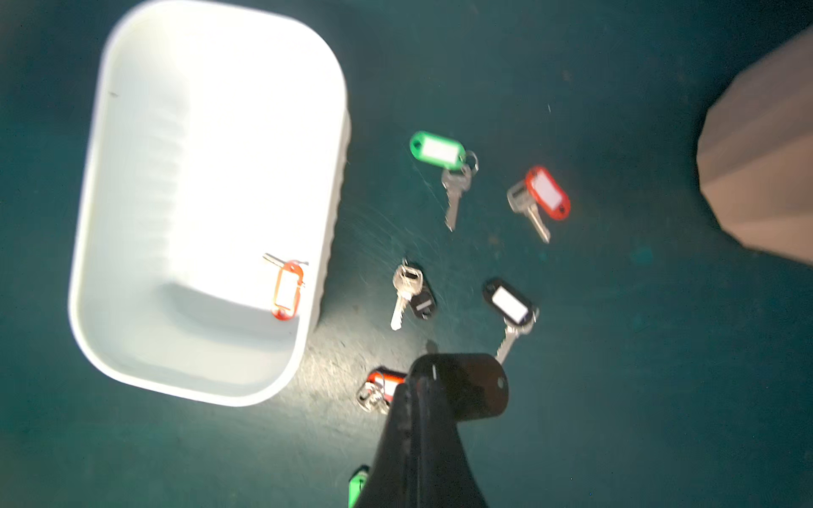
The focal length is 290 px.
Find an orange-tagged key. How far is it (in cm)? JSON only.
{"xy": [548, 194], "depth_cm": 24.9}
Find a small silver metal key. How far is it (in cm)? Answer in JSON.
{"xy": [521, 200], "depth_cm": 25.3}
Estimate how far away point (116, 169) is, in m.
0.193
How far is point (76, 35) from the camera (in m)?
0.260
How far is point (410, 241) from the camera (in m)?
0.255
